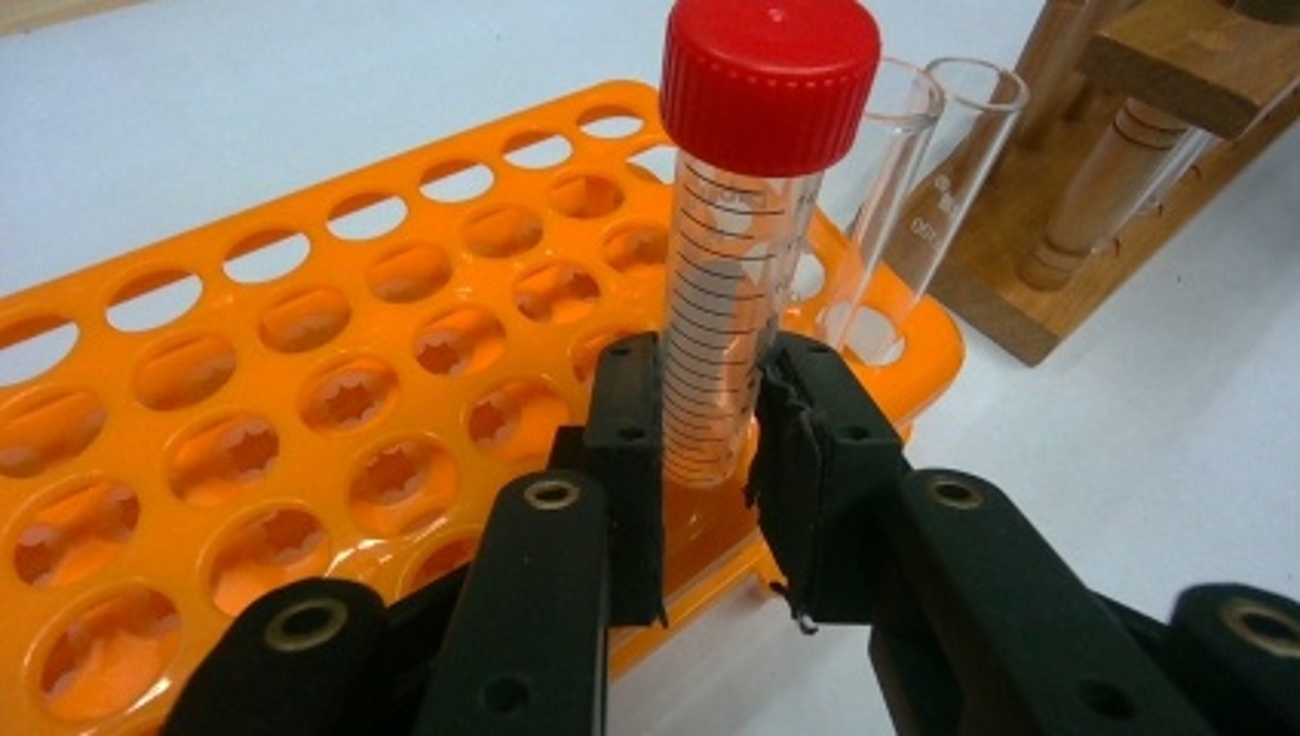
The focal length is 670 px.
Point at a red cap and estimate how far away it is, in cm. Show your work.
Location: (771, 59)
Edges: (663, 88), (869, 88)
Apparent size = 869 − 663 = 206 px
Actual size ≈ 1.6 cm
Distance = focal length × actual size ÷ apparent size = 670 × 1.6 ÷ 206 = 5.2 cm
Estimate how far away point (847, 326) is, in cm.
12.9
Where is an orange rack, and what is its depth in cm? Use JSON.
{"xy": [289, 381], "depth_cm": 12.4}
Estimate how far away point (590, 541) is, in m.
0.064
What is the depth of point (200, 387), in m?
0.130
